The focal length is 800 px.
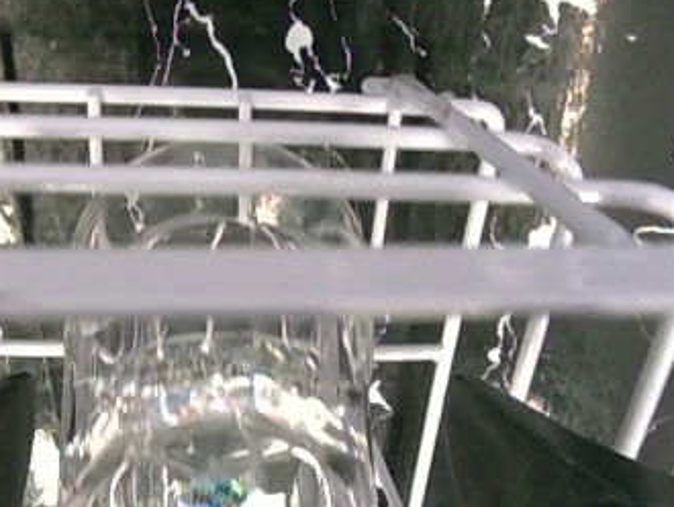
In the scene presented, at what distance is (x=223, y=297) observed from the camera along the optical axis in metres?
0.071

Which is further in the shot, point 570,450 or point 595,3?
point 595,3

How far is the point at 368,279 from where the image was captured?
0.241ft

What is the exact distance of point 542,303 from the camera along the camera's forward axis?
7.4 cm

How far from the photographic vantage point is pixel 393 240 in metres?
0.205

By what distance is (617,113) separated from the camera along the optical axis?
7.68 inches

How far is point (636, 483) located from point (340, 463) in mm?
38

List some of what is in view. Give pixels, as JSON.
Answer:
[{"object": "clear glass", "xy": [219, 385]}]

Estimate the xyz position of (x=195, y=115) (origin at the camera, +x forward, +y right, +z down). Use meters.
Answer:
(0.177, -0.032, -0.031)

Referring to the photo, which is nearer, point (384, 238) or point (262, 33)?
point (262, 33)

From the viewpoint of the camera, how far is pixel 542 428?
0.377 ft

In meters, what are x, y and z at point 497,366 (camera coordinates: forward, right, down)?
(0.231, 0.045, 0.032)

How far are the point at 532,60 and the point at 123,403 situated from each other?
0.124 metres

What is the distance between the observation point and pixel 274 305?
71 millimetres

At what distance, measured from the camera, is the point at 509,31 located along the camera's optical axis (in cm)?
18.1

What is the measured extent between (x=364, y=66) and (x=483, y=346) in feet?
0.289

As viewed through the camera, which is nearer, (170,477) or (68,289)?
(68,289)

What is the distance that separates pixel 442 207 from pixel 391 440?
3.09 inches
